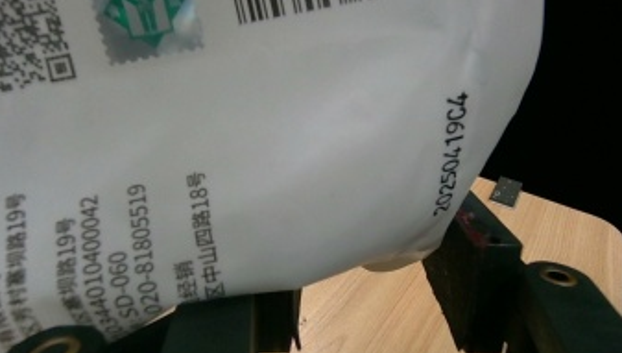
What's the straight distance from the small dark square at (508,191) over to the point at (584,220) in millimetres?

Measured in 3D, the distance from the small dark square at (508,191) to the point at (584,220) is 63 mm.

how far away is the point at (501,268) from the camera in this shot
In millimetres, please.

From the viewpoint of this photo, the point at (501,268) is 71 mm away.

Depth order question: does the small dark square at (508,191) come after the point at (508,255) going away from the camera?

yes

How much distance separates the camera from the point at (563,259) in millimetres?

The camera sees the point at (563,259) at a depth of 280 mm.

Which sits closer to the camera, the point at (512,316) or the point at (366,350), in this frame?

Of the point at (366,350) and the point at (512,316), the one nearer the lens is the point at (512,316).

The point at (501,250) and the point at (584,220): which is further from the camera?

Ranking the point at (501,250) and the point at (584,220) by depth, the farther comes out as the point at (584,220).

